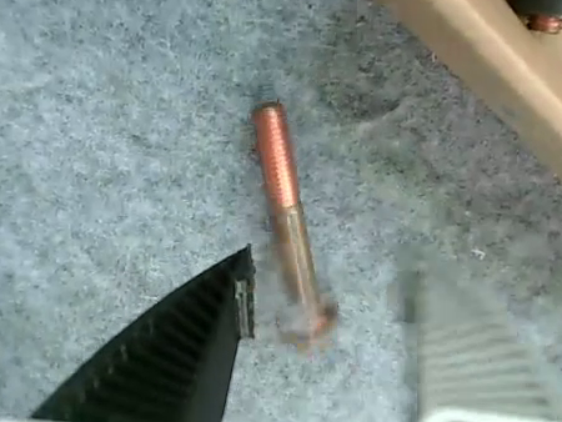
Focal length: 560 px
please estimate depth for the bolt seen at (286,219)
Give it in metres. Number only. 0.169
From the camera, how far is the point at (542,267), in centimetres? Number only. 18.4
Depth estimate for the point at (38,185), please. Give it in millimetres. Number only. 164
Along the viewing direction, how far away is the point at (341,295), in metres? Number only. 0.183
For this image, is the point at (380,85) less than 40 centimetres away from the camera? yes
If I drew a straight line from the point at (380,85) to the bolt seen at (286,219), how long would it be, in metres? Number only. 0.048
